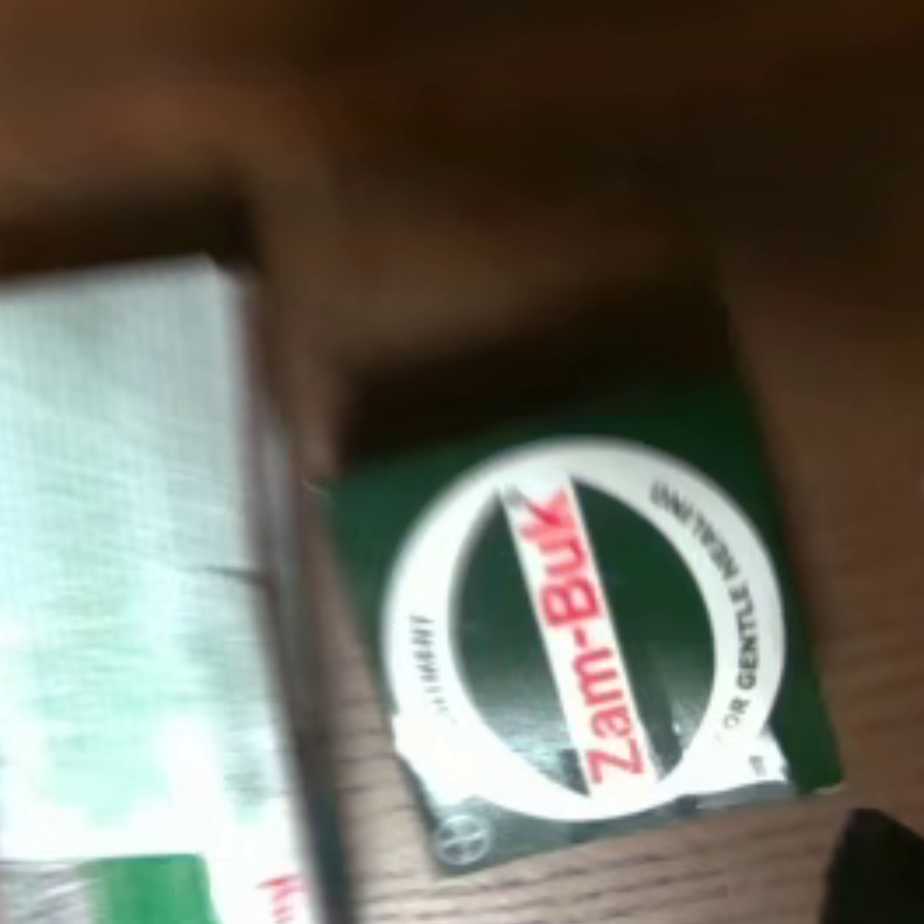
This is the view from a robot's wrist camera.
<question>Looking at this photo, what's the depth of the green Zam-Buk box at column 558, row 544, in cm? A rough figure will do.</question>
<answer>The camera is 16 centimeters from the green Zam-Buk box at column 558, row 544.</answer>
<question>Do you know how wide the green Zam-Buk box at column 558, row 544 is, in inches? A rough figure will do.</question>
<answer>That'd be about 2 inches.</answer>
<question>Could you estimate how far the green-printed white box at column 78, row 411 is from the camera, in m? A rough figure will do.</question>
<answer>Looks like 0.16 meters.</answer>
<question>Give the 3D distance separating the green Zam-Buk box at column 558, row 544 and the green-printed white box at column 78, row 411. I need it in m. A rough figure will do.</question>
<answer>Roughly 0.07 meters in a straight line.</answer>
